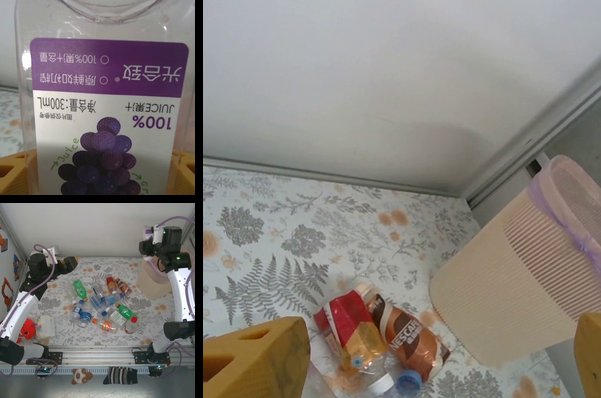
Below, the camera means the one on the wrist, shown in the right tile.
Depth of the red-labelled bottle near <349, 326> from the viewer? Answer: Roughly 450 millimeters from the viewpoint.
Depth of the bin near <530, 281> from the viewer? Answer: Roughly 507 millimeters from the viewpoint.
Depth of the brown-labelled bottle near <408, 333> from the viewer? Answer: Roughly 495 millimeters from the viewpoint.
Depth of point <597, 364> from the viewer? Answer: Roughly 78 millimeters from the viewpoint.
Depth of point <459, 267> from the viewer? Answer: Roughly 604 millimeters from the viewpoint.
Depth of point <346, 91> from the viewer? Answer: Roughly 596 millimeters from the viewpoint.
